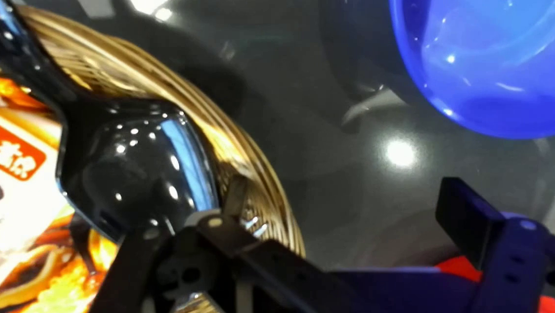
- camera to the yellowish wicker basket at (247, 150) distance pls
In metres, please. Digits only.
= 0.151
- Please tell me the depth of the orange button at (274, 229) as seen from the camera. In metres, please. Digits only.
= not in the image
